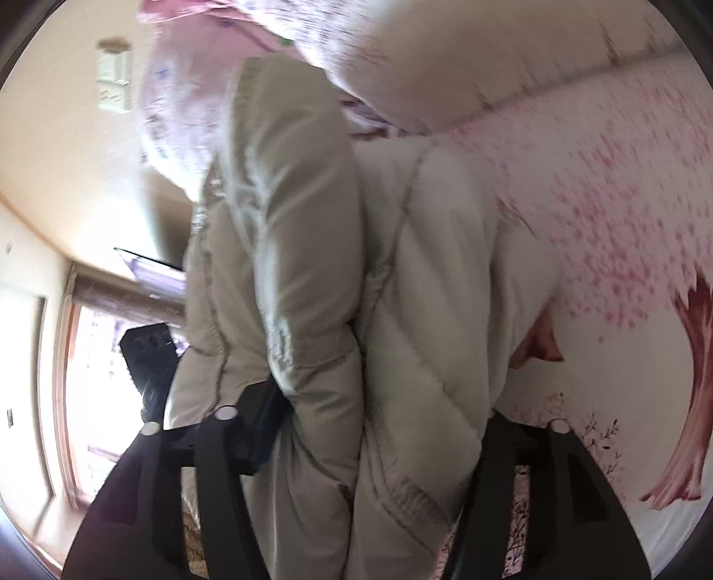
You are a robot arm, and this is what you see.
Q1. Report the depth value at the spot at column 434, row 286. Answer in millimetres.
A1. Maybe 79mm.

Q2. Camera distance of the spot at column 559, row 301? Answer in millimetres.
A2. Roughly 93mm from the viewpoint.

Q3. Which is farther out, the spot at column 378, row 73 or the spot at column 326, row 520?
A3. The spot at column 378, row 73 is farther.

Q4. What's the spatial distance between the spot at column 175, row 449 and the spot at column 434, row 286? Answer in millimetres.
A4. They're about 98mm apart.

